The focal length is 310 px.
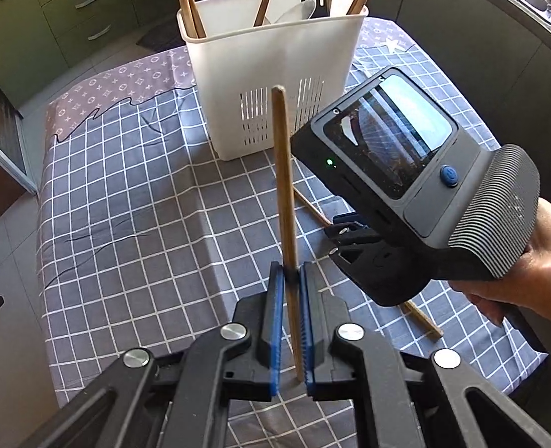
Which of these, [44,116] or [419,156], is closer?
[419,156]

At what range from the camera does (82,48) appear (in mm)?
1246

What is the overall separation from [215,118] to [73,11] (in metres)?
1.568

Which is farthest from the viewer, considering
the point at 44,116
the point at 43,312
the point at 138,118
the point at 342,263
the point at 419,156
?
the point at 44,116

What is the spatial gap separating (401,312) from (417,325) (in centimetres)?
2.1

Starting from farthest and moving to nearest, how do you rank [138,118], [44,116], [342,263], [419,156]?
[44,116]
[138,118]
[342,263]
[419,156]

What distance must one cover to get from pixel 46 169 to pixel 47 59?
57.05 inches

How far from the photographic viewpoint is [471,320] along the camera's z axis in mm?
256

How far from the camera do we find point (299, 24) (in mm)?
185

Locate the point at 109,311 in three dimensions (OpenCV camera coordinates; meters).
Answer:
(-0.159, 0.087, 0.258)

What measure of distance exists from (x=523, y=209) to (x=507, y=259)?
2.9 cm

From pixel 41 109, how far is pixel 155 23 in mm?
841

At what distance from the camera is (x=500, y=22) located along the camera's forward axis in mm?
484

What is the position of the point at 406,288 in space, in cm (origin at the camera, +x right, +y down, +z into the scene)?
(6.5, 3.3, 14.2)

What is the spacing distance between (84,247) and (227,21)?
26.1 cm

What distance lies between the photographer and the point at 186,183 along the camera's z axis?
0.310 m

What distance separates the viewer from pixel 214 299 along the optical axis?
0.267 meters

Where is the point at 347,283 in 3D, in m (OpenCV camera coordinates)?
(0.065, 0.055, 0.274)

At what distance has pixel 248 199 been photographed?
0.305m

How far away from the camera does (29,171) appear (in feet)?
3.614

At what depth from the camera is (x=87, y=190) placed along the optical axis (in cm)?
30.7

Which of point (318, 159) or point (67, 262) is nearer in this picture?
point (318, 159)

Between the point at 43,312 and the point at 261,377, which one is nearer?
the point at 261,377
